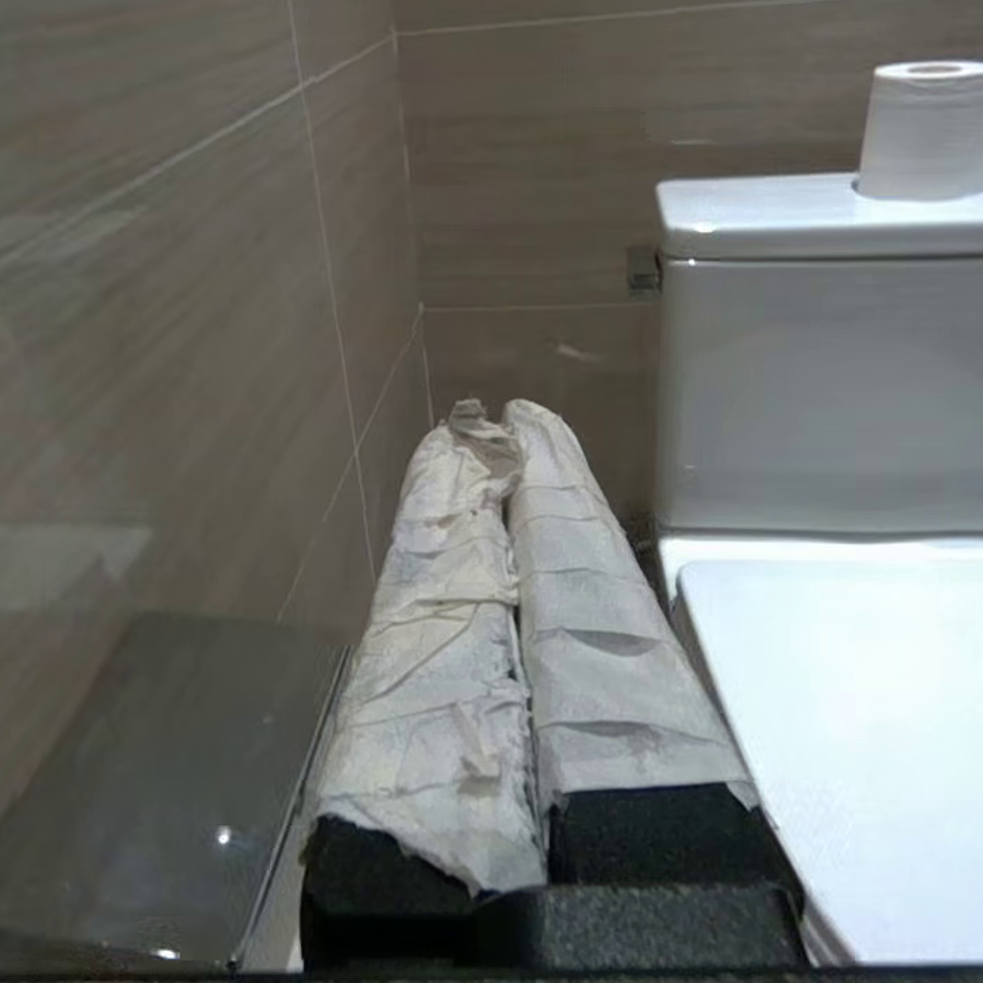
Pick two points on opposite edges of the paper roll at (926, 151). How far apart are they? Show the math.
True size ≈ 10.4 cm
Opposite edges: (926, 200), (928, 62)
Size in pixels = sqrt((928 - 926)^2 + (200 - 62)^2) = 138 px
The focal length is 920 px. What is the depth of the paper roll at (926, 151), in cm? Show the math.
Distance from the camera = focal length * true size / size in pixels = 920 * 10.4 / 138 = 69.3 cm
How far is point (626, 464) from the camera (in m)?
1.150
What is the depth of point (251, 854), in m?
0.327
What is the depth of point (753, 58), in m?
0.881
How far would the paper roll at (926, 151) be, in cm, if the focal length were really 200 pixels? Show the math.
Distance from the camera = focal length * true size / size in pixels = 200 * 10.4 / 138 = 15.1 cm
